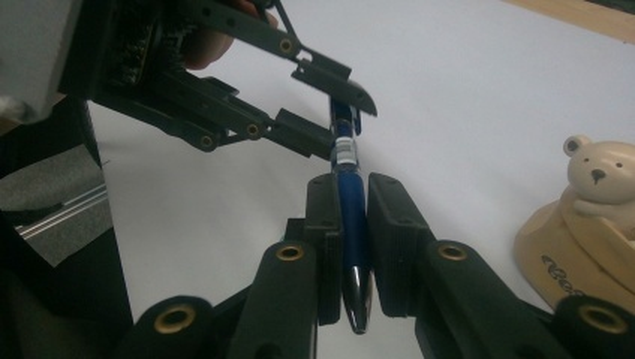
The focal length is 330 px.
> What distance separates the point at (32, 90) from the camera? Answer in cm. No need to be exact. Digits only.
10
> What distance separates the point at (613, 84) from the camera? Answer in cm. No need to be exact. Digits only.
29
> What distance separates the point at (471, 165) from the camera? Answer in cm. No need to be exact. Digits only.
26
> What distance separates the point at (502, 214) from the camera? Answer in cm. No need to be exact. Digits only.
23
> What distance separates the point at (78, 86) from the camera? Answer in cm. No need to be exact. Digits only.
13
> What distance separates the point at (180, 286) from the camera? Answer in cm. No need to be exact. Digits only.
23
